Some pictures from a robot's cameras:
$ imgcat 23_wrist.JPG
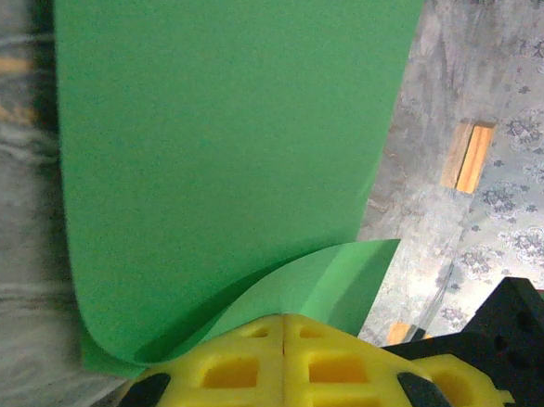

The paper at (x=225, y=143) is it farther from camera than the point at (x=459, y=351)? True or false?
false
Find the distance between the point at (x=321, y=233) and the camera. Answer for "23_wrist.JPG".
Depth: 10.5 cm.
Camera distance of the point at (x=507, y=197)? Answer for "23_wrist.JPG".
58.5 cm or so.
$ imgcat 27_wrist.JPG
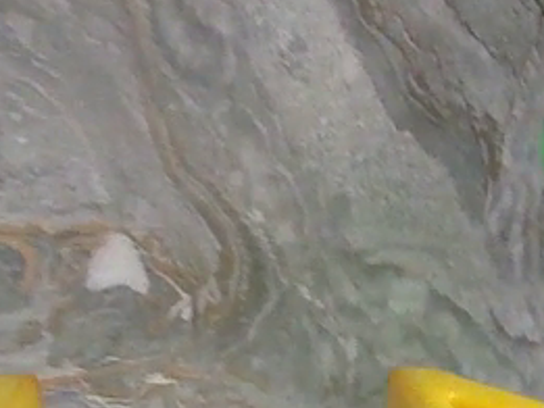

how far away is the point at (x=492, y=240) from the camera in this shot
I'd estimate 37.5 cm.
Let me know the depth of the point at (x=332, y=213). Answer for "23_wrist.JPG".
That's 10.6 cm.
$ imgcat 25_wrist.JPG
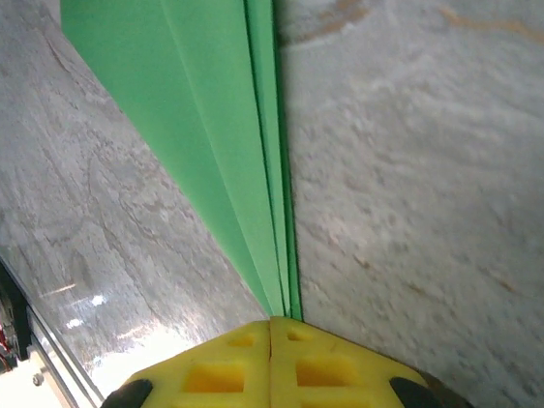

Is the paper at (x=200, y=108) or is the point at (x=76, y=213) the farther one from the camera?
The point at (x=76, y=213) is farther.
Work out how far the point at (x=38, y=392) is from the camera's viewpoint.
Close to 35.2 cm.
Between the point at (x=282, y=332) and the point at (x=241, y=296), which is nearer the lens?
It's the point at (x=282, y=332).
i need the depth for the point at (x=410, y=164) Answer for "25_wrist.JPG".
That's 6.3 cm.
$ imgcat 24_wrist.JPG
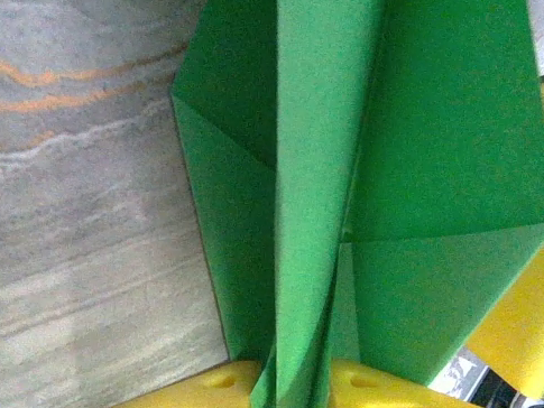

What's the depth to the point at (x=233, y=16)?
Maybe 6.2 cm.
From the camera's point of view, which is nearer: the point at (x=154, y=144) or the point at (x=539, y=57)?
Going with the point at (x=154, y=144).
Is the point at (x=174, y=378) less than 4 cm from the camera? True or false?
false
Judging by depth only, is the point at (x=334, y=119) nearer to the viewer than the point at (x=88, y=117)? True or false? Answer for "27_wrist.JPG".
false
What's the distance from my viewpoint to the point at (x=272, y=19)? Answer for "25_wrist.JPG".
Maybe 7.4 cm.
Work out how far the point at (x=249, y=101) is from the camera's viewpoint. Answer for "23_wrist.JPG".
Around 6.3 cm.
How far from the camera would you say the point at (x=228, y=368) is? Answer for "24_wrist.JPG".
It's roughly 8.3 cm from the lens.
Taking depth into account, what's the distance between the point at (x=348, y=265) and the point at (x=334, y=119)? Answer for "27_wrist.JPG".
Straight line: 5.4 cm.
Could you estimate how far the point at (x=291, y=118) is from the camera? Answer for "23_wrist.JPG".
7.4 cm from the camera.
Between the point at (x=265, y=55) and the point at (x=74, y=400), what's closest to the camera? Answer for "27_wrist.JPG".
The point at (x=74, y=400) is nearer.
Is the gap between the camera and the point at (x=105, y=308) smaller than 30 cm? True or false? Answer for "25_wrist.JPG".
true
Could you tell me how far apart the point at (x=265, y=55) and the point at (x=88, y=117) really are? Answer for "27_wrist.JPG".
My estimate is 7.7 cm.
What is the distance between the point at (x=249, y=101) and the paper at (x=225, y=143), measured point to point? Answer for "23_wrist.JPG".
Close to 0.9 cm.
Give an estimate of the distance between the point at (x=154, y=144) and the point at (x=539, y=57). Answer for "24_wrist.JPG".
roughly 18.5 cm
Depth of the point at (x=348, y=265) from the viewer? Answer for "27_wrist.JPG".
Estimated at 31.2 cm.
